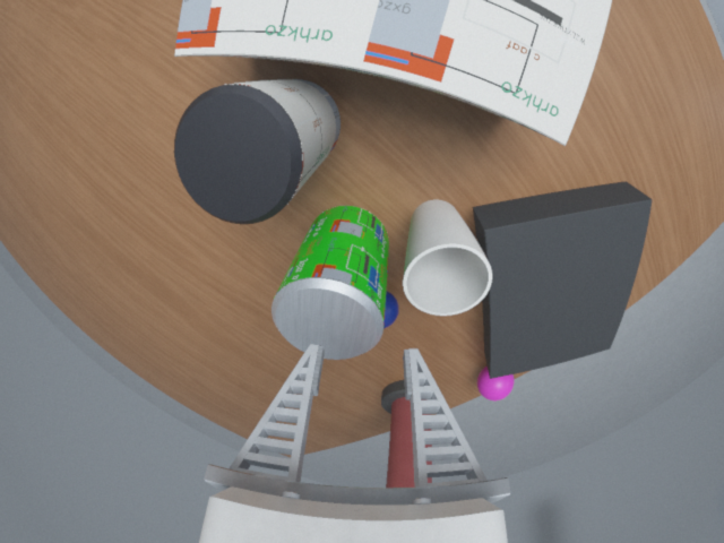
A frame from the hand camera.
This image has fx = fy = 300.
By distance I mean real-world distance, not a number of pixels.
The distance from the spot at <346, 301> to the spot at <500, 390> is 27.0cm.
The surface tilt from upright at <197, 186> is 90°.
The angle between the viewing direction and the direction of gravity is 37°.
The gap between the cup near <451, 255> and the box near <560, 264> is 0.9cm.
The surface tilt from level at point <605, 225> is 0°.
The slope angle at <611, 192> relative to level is 90°.
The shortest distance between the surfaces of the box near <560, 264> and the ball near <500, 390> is 1.4cm.
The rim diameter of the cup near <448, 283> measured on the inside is 5.4cm.
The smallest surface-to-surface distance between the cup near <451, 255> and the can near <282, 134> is 7.8cm.
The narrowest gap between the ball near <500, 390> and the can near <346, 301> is 20.3cm.
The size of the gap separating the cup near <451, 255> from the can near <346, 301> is 1.4cm.
